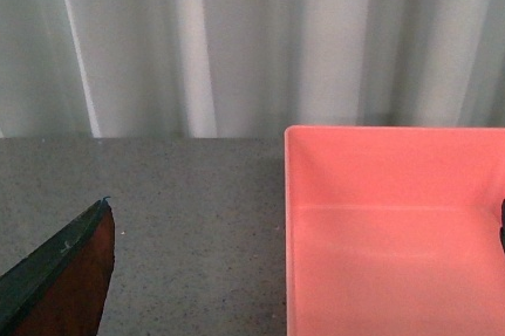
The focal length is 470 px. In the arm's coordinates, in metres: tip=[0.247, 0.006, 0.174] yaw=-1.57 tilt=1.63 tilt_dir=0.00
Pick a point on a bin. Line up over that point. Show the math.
Bin: at (411, 253)
Where the gripper would land: below the picture
Offset right in the picture: about 0.142 m
Offset up in the picture: about 0.275 m
Picture right, in the arm's axes = (cos(yaw), sin(yaw)) = (cos(-1.57), sin(-1.57)) = (0.001, -1.000)
Picture up, in the arm's axes = (-sin(yaw), cos(yaw)) = (1.000, 0.001)
Move = offset right * picture right + offset up * picture up = 0.142 * (0.001, -1.000) + 0.275 * (1.000, 0.001) = (0.275, -0.142) m
Target = tip + move = (0.247, 0.006) + (0.275, -0.142) = (0.522, -0.136) m
Distance to move = sqrt(0.275^2 + (-0.142)^2) = 0.309 m
Lined up already (within 0.02 m)? 0.309 >= 0.02, so no
